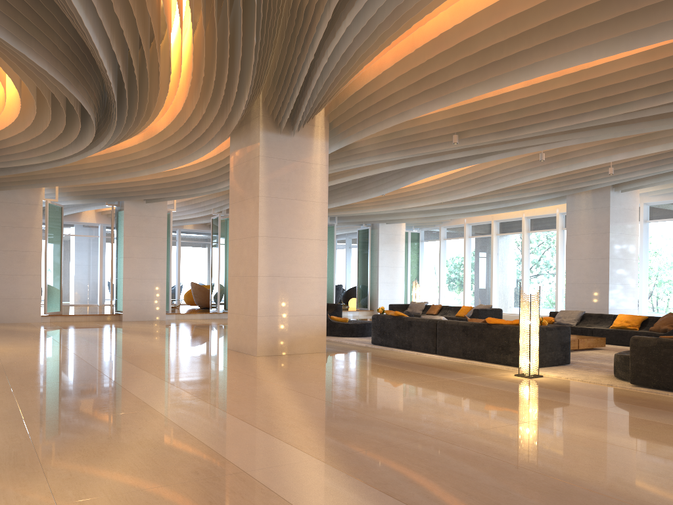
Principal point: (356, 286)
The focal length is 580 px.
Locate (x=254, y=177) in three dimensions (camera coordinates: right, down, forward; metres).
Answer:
(-1.63, -1.72, 9.24)

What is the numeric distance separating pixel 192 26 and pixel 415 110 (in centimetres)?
317

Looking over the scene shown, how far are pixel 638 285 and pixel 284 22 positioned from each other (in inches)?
528

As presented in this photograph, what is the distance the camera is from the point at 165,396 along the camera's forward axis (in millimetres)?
5748

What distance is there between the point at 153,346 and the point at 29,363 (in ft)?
8.07

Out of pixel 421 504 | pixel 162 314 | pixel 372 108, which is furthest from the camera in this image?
pixel 162 314

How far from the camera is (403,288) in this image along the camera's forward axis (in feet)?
74.8

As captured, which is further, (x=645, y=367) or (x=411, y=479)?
(x=645, y=367)

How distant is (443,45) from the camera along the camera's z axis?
6.71 m

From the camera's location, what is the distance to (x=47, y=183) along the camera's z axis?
14.6 m

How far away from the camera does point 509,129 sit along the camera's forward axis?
9.05 meters

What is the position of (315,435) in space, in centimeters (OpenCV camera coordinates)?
(-31, 111, 434)

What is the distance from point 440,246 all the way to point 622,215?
9057 mm

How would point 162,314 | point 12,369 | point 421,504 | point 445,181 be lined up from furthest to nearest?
point 162,314
point 445,181
point 12,369
point 421,504

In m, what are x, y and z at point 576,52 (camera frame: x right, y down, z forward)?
(2.35, -2.50, 6.23)

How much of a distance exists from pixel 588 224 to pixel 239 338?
9545 mm

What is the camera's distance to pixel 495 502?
3.03 m

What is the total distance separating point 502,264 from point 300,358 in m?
13.1

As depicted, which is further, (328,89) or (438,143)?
(438,143)

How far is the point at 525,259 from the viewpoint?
63.9 ft

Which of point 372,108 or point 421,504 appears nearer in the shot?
point 421,504

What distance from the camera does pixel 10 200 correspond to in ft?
51.6

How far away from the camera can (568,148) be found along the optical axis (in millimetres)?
11236
